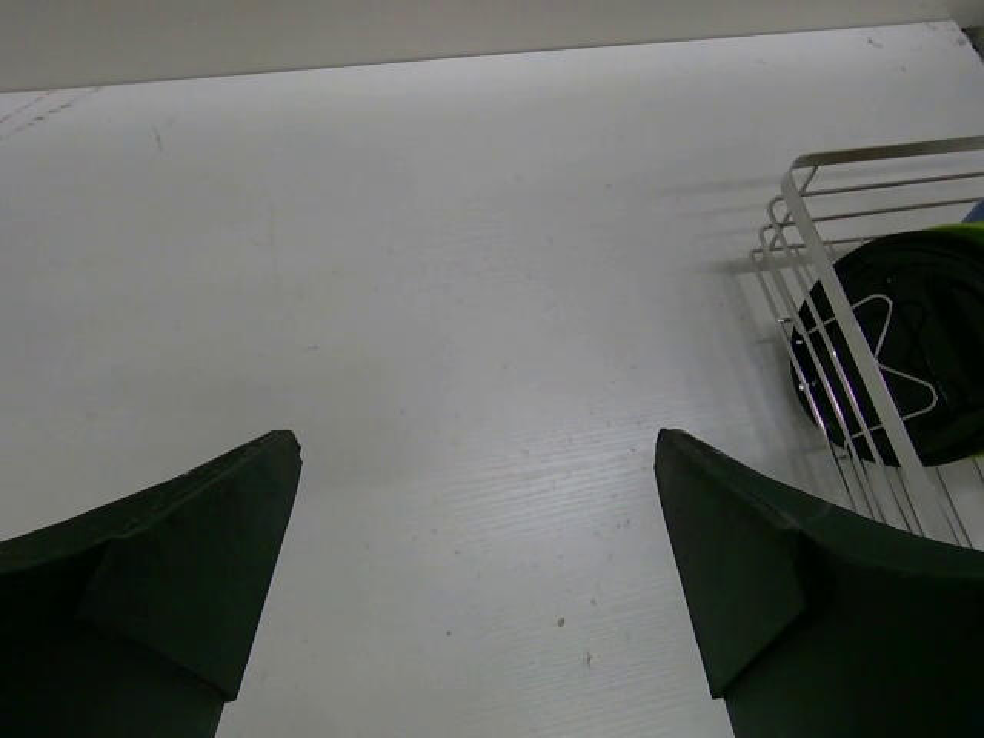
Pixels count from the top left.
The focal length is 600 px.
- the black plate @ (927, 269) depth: 36.9 cm
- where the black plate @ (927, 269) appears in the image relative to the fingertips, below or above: above
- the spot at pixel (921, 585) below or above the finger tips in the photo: below
